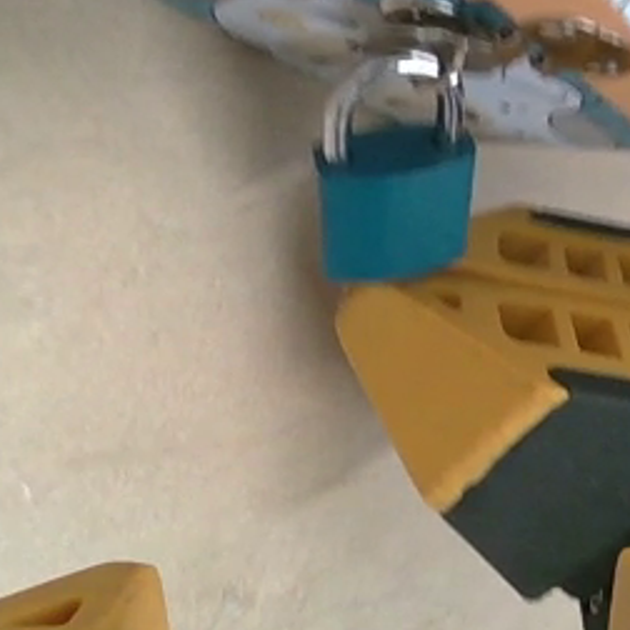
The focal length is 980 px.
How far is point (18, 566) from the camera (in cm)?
13.8
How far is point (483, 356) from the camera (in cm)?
15.7
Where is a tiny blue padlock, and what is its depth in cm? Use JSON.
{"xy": [396, 183], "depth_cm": 14.8}
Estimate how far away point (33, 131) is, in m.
0.132
